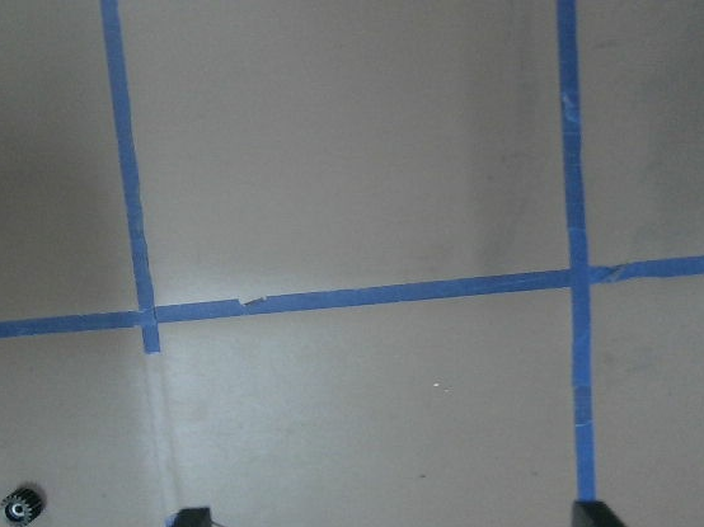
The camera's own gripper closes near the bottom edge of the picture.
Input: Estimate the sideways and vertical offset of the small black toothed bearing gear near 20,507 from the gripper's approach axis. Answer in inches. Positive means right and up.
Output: (-8.4, -3.5)
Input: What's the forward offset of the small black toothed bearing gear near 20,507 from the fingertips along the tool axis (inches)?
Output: 7.7
